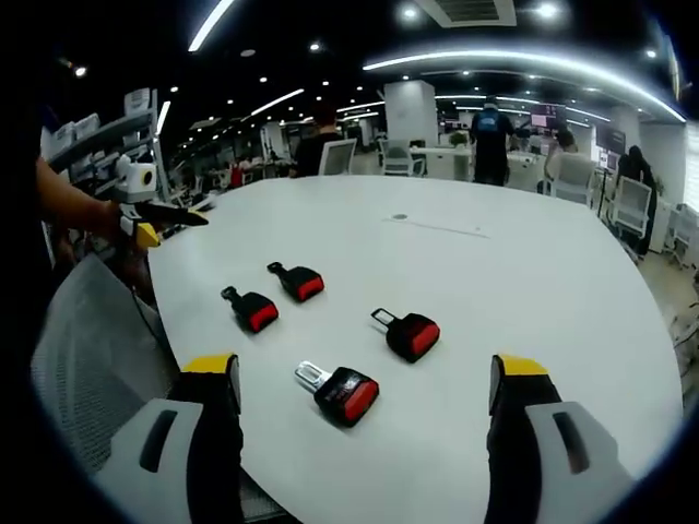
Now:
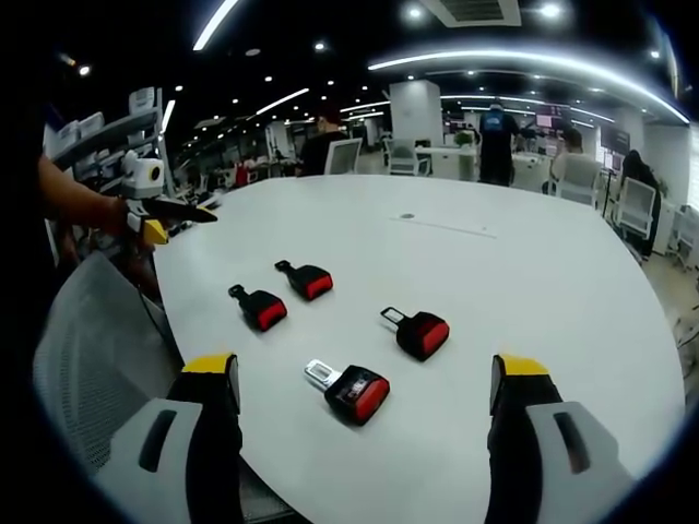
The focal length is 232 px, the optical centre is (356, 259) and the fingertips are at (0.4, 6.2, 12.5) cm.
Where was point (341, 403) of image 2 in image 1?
[330, 404]
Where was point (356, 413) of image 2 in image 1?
[345, 414]
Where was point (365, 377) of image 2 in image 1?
[354, 378]
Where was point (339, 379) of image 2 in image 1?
[328, 380]
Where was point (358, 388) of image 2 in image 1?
[347, 389]
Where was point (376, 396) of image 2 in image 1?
[365, 398]
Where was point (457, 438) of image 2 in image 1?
[449, 439]
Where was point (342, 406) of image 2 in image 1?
[331, 408]
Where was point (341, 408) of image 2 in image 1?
[330, 410]
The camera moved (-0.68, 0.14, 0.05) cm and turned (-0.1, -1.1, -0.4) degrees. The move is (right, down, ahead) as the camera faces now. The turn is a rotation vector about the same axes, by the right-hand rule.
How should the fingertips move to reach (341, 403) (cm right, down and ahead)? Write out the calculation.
In image 1: (330, 404)
Lens distortion: too large to triangulate
Estimated depth ~ 17.4 cm
Right of the camera ~ -1.3 cm
Down from the camera ~ 12.6 cm
From the fingertips = (right, down, depth) - fingertips = (-1.3, 12.6, 17.4) - (0.4, 6.2, 12.5) = (-1.7, 6.4, 4.9) cm
Would closing now pinch that exact spot? no
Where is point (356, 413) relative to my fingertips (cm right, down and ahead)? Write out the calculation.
In image 1: (345, 414)
Lens distortion: too large to triangulate
Estimated depth ~ 16.7 cm
Right of the camera ~ 0.0 cm
Down from the camera ~ 13.2 cm
From the fingertips = (right, down, depth) - fingertips = (0.0, 13.2, 16.7) - (0.4, 6.2, 12.5) = (-0.4, 7.0, 4.2) cm
Would closing now pinch that exact spot? no
